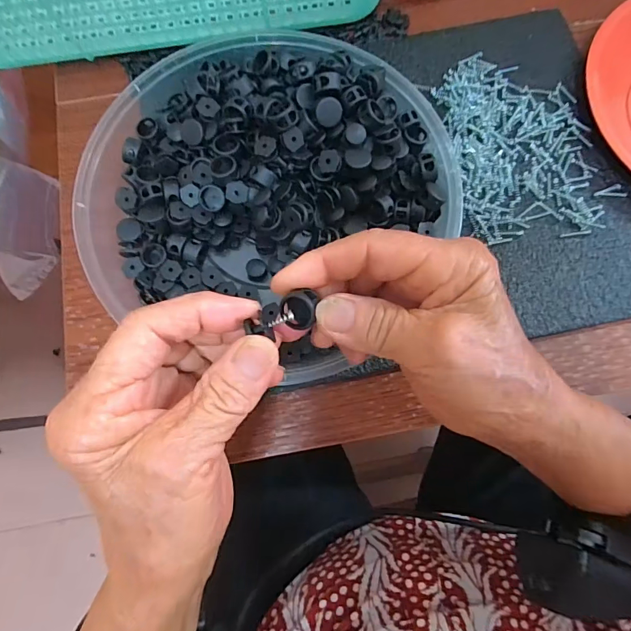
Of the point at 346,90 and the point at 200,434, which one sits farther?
the point at 346,90

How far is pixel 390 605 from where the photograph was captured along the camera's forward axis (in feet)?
0.92

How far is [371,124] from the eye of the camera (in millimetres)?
251

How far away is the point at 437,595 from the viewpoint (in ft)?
0.91

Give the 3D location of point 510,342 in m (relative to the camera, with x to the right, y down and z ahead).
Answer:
(0.077, 0.010, 0.166)

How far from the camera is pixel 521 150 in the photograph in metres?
0.30

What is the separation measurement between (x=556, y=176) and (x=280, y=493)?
333mm

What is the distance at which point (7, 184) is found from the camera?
32.2cm

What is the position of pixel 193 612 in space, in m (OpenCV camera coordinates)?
(-0.058, 0.140, 0.201)

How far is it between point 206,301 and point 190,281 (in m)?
0.12

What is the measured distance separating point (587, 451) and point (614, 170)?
223mm

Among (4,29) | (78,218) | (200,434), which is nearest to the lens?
(200,434)

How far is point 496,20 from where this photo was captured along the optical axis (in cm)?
32.6

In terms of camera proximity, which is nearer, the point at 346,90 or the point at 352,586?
the point at 346,90

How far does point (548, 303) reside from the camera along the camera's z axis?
27.7 centimetres

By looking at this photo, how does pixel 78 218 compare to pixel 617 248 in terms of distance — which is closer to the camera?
pixel 78 218

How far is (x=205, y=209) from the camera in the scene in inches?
10.43

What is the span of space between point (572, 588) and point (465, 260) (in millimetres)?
156

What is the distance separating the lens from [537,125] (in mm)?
301

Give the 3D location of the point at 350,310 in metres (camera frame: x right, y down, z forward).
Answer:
(0.015, -0.003, 0.181)

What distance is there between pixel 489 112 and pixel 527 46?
3.00 inches

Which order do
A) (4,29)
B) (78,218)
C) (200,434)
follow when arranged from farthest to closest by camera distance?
(4,29) > (78,218) > (200,434)

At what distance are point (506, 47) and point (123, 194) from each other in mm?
306
